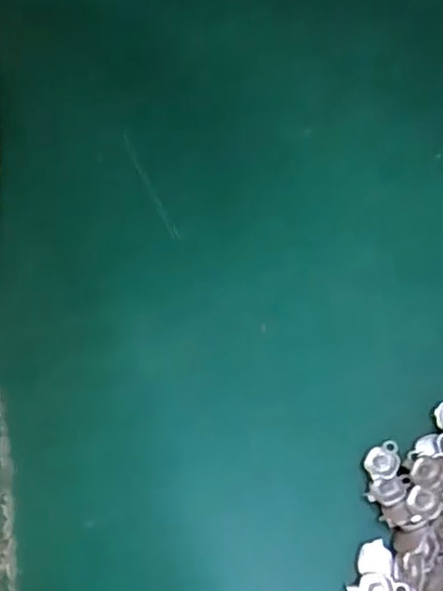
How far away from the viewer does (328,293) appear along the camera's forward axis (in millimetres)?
229

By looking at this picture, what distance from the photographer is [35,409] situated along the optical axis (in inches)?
8.29

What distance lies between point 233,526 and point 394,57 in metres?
0.21

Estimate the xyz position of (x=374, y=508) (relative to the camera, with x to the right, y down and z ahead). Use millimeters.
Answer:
(45, 64, 200)

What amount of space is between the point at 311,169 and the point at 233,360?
0.08 m

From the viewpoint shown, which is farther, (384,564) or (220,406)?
(220,406)

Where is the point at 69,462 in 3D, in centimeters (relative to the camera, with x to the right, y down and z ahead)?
(-4.9, 5.4, 20.4)

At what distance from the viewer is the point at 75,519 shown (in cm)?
19.7

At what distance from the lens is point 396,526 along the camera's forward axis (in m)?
0.20

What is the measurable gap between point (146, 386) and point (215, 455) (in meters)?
0.03

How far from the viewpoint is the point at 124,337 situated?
0.729 feet

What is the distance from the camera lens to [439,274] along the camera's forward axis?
9.23 inches

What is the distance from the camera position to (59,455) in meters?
0.20

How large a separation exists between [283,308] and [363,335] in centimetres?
2.8

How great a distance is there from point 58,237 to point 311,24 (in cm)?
15.0

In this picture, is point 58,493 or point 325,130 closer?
point 58,493

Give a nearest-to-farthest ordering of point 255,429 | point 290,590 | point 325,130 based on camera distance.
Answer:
point 290,590 → point 255,429 → point 325,130

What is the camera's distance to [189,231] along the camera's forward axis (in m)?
0.24

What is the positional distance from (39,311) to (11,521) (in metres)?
0.07

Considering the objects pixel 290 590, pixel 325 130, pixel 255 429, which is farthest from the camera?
pixel 325 130

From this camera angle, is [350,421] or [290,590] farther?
[350,421]

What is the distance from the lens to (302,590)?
18.9cm

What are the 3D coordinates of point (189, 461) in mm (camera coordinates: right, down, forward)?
(-10, 53, 206)
